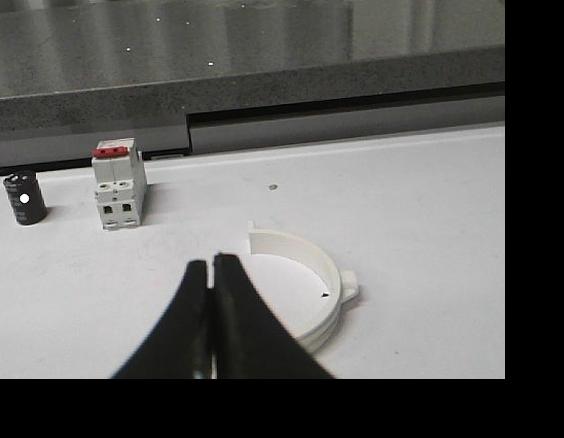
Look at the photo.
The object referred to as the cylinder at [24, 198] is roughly 2.1 inches long.
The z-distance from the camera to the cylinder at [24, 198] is 19.2 inches.
